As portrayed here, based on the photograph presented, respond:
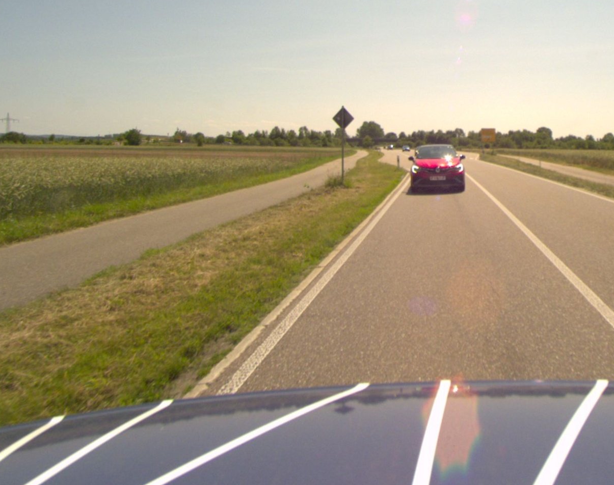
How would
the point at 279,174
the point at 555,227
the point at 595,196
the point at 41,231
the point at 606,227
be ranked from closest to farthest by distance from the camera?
the point at 606,227
the point at 555,227
the point at 41,231
the point at 595,196
the point at 279,174

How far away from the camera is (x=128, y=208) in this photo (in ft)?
45.4

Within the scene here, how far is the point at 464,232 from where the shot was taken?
8471 millimetres

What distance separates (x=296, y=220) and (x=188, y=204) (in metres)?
5.47

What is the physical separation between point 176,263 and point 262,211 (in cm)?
602

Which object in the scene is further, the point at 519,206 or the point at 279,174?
the point at 279,174

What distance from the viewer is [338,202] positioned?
46.6 ft

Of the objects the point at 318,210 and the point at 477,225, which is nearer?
the point at 477,225

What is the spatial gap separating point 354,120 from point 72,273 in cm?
1035

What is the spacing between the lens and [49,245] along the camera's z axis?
34.3ft

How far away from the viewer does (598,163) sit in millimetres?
31220

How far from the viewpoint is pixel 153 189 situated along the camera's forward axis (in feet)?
55.7

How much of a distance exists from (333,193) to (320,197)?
1.96ft

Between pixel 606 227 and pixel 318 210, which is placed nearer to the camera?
pixel 606 227

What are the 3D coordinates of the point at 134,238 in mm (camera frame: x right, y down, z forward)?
(-3147, -182, 10672)

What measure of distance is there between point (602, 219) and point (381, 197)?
722 centimetres

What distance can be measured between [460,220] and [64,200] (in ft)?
31.7

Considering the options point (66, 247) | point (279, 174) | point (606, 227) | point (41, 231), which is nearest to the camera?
point (606, 227)

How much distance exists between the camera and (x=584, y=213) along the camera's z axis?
9302mm

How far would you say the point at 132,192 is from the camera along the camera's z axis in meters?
16.0

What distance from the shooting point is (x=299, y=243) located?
329 inches

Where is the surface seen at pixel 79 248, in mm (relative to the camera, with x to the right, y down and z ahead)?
(-3813, -25, 10066)

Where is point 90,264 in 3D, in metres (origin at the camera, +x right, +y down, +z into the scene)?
(-3.15, 0.23, 8.75)
